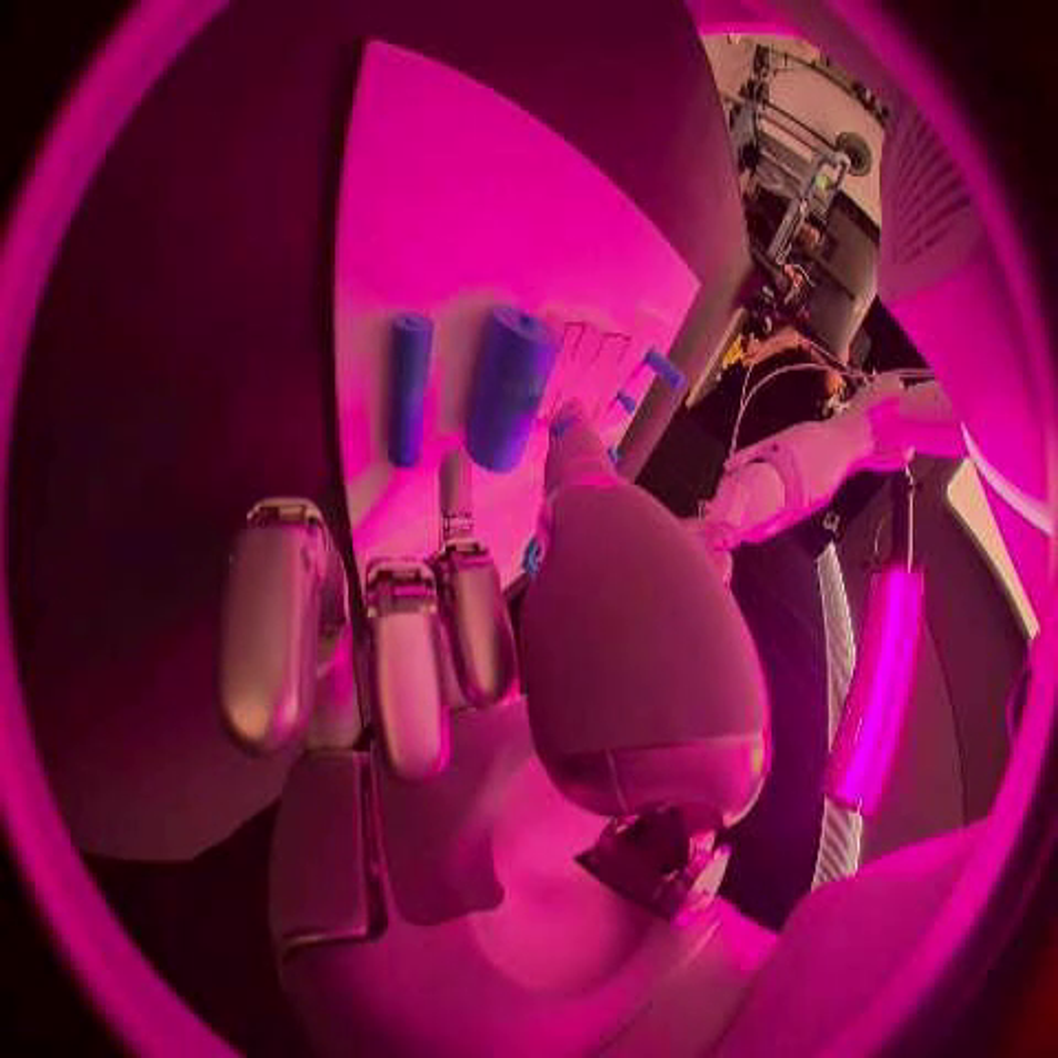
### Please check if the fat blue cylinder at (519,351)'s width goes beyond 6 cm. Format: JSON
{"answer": false}

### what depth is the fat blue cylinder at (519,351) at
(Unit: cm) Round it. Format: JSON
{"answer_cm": 11}

